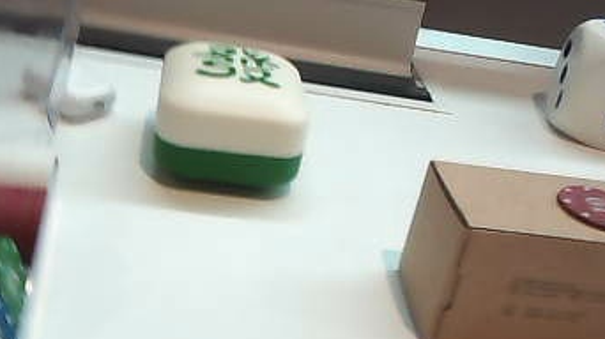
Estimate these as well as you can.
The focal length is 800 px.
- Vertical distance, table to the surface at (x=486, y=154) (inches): 0
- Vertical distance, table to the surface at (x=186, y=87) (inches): 2
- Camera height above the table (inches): 9
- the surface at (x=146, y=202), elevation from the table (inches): 0
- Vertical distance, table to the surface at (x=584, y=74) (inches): 2
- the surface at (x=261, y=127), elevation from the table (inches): 2
